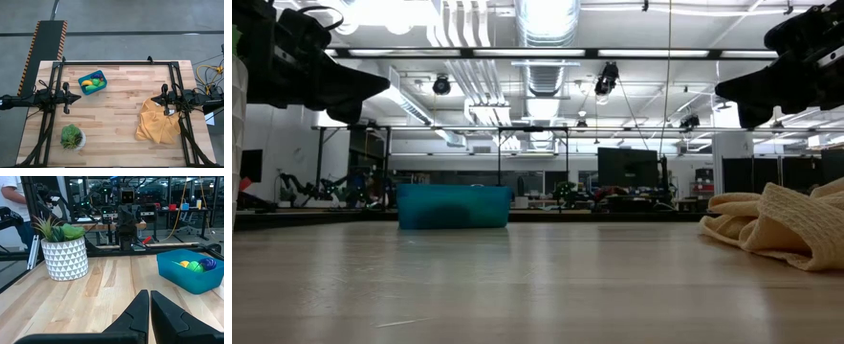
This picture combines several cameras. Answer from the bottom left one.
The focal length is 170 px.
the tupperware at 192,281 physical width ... 19 cm
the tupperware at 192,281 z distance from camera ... 43 cm
